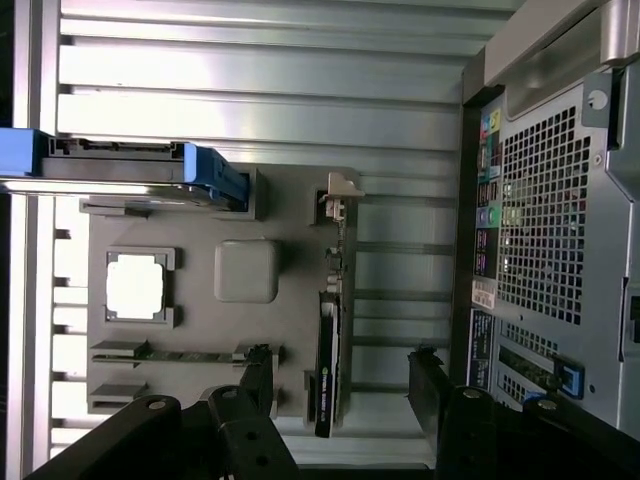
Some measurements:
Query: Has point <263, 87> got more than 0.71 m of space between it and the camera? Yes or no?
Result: No.
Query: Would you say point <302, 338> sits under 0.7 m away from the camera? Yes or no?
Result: Yes.
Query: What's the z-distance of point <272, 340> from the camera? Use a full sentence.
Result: The z-distance from the camera to point <272, 340> is 0.325 m.
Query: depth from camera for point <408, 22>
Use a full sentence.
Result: The camera sees point <408, 22> at a depth of 0.323 m.
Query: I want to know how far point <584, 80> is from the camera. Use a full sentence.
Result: The distance between the lens and point <584, 80> is 0.176 m.
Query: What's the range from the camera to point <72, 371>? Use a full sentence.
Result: Seen from the camera, point <72, 371> lies at a depth of 0.332 m.
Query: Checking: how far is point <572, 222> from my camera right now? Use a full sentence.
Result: Looking through the camera, point <572, 222> is about 0.198 m away.
